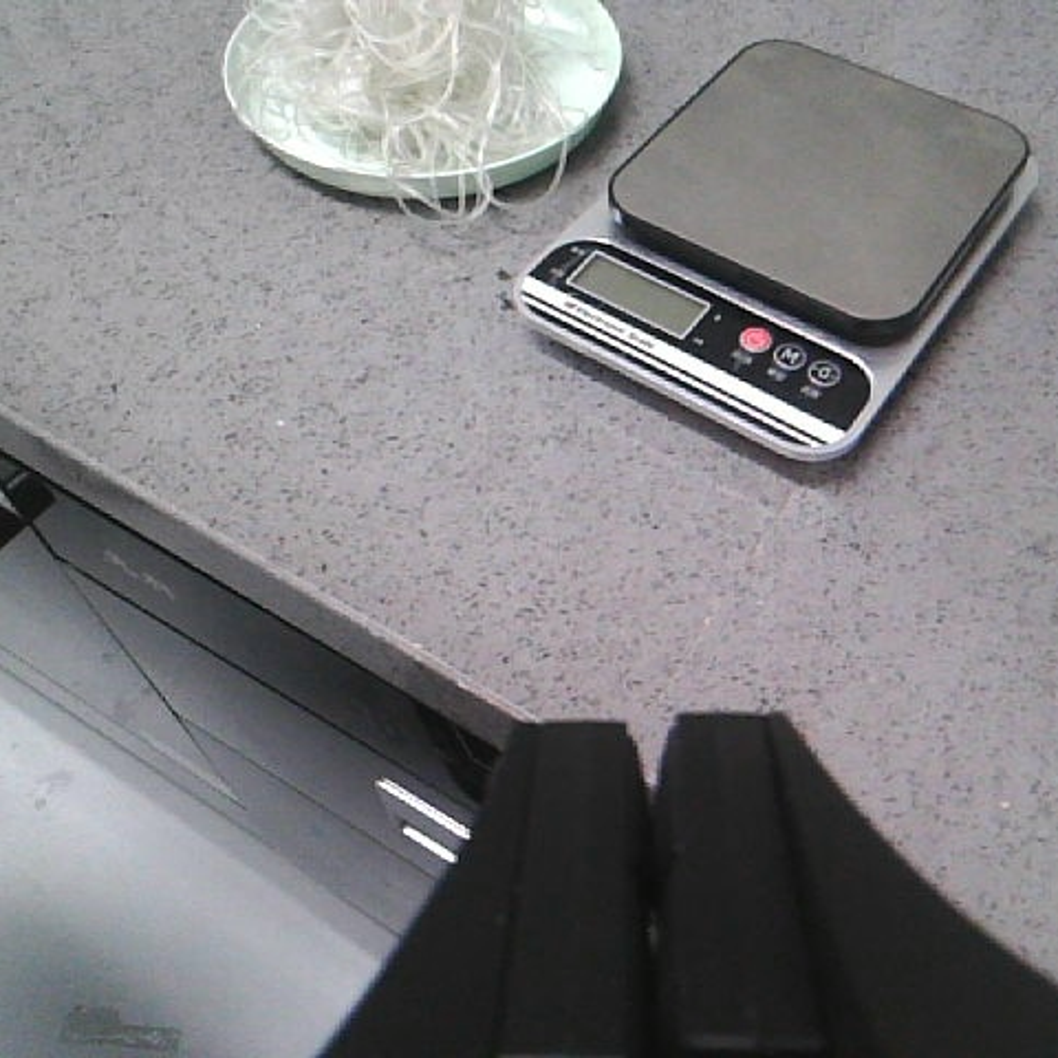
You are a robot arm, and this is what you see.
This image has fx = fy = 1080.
the scale width estimate: 6 inches
